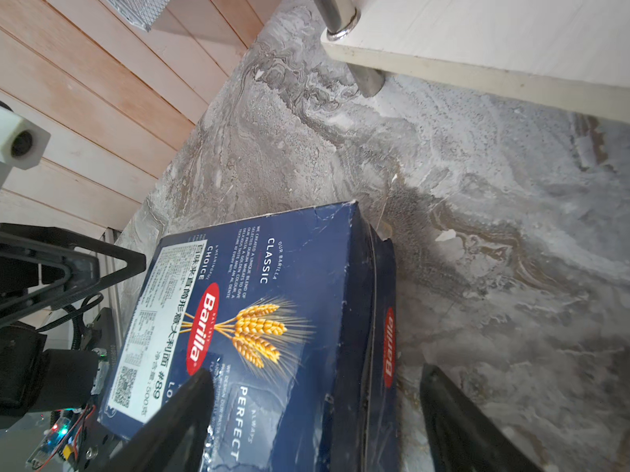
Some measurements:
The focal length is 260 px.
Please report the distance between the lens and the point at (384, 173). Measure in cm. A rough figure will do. 22 centimetres.
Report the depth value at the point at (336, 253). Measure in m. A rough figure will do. 0.14 metres.
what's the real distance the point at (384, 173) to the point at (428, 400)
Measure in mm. 169 millimetres.
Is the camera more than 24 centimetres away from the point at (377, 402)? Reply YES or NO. NO.
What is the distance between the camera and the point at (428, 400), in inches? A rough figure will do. 3 inches.
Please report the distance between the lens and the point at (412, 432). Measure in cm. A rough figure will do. 15 centimetres.
